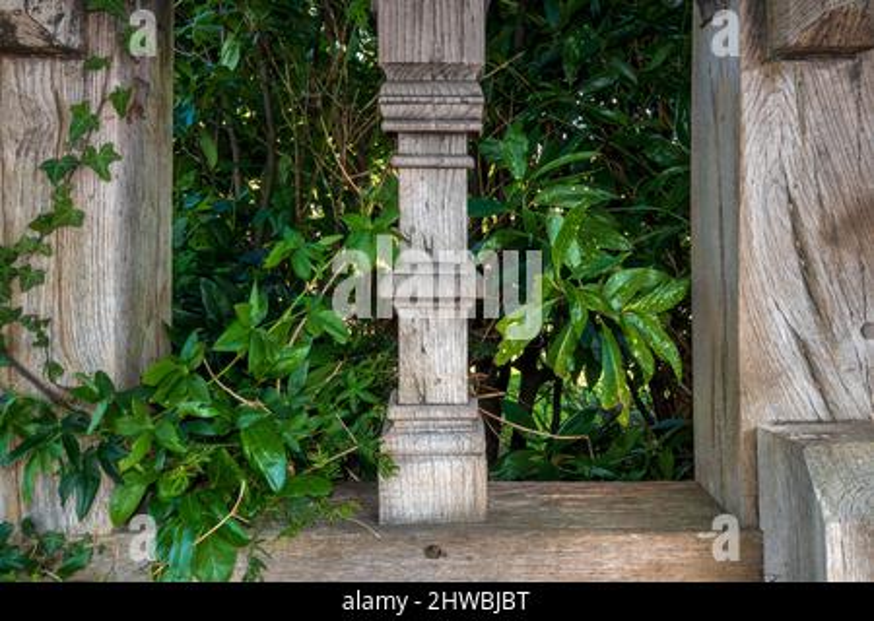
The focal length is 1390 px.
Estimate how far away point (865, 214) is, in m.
1.689
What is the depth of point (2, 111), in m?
1.680
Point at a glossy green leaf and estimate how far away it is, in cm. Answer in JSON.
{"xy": [267, 453], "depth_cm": 159.1}
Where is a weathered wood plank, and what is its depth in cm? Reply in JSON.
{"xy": [509, 542], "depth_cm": 165.4}
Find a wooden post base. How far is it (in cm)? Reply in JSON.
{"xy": [434, 466], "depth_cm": 166.8}
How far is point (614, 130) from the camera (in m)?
2.268
